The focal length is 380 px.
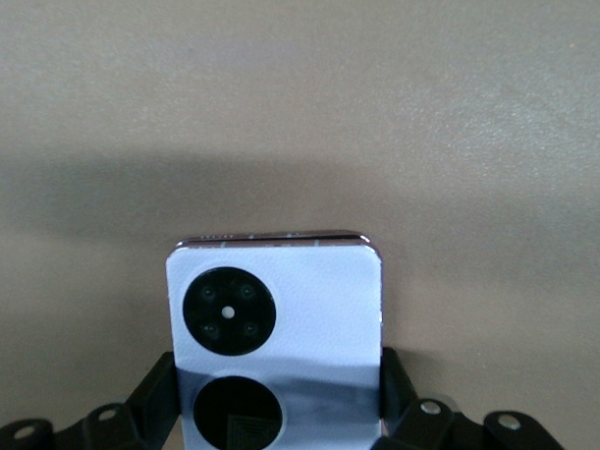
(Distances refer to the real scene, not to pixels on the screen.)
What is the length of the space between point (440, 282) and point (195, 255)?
0.09 meters

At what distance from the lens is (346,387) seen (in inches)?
5.18

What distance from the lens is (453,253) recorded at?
135mm

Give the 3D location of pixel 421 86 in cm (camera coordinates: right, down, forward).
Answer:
(4.1, -4.6, 12.7)

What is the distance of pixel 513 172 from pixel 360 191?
0.05m

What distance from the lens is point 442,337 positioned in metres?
0.14

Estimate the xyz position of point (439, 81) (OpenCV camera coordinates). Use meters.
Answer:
(0.047, -0.048, 0.126)

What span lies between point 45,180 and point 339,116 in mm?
112

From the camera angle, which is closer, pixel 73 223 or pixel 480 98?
pixel 480 98

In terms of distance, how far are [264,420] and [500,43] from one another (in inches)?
5.94

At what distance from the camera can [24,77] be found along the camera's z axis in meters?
0.14

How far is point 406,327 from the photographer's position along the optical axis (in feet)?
0.46

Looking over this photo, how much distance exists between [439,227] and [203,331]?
9.0 cm

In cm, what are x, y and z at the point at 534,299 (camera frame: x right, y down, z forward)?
(8.5, 2.7, 13.5)

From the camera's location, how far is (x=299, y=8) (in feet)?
0.41

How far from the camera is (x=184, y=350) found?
0.440 ft

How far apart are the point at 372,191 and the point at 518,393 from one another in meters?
0.10

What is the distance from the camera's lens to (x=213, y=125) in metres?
0.14

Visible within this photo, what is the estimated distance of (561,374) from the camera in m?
0.14
